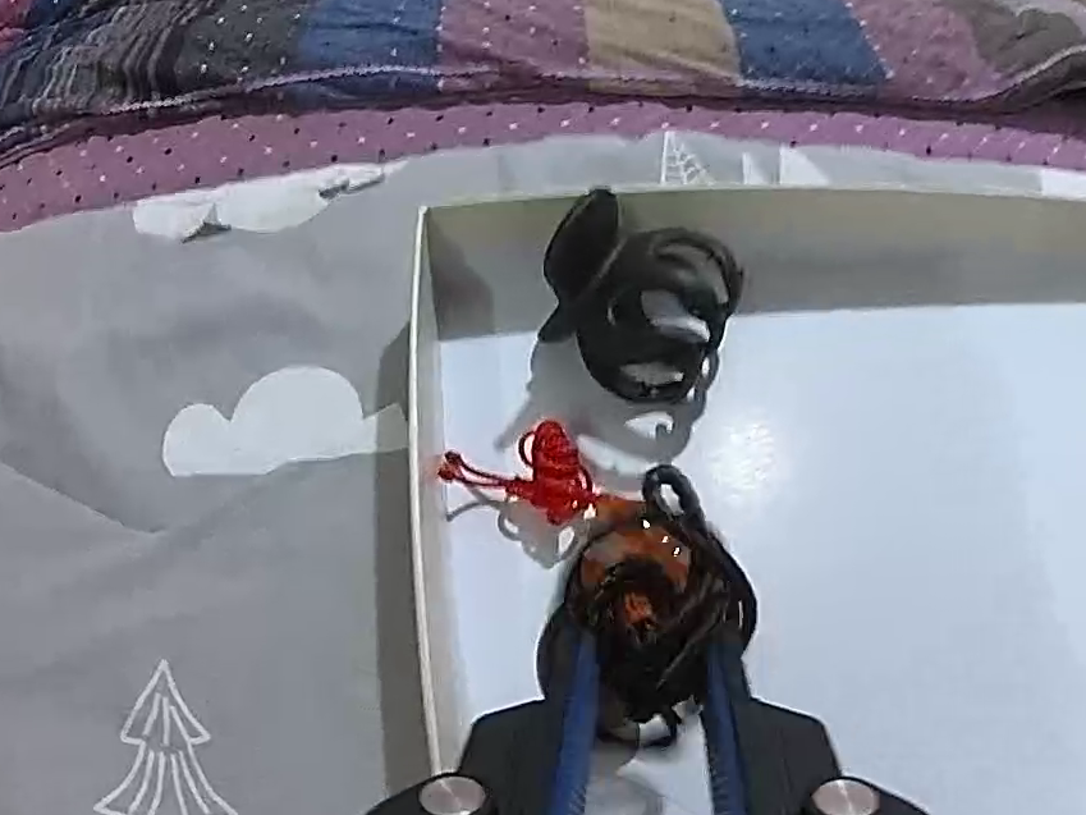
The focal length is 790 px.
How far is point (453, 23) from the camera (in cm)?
76.0
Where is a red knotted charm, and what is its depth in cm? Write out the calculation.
Pixel: (539, 474)
Endpoints: (510, 501), (544, 420)
Span in the image = √((544 - 510)² + (501 - 420)²) = 88 px
Actual span ≈ 2.2 cm
Depth = focal length × actual span / span in the image = 790 × 2.2 / 88 = 19.8 cm
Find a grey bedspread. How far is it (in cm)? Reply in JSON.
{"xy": [46, 563], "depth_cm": 16.7}
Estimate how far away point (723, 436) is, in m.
0.209
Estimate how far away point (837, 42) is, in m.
0.788
